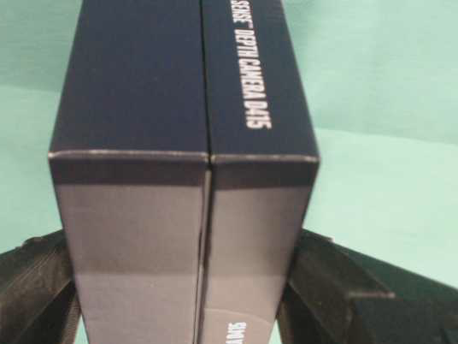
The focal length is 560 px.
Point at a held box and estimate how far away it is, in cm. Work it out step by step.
Location: (179, 196)
Opposite edges: (56, 197), (309, 197)
Span in pixels = 309 − 56 = 253 px
Real span ≈ 4.8 cm
Depth = focal length × real span ÷ span in pixels = 560 × 4.8 ÷ 253 = 10.6 cm
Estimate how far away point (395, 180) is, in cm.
25.3
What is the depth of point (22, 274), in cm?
11.0
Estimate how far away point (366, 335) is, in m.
0.09
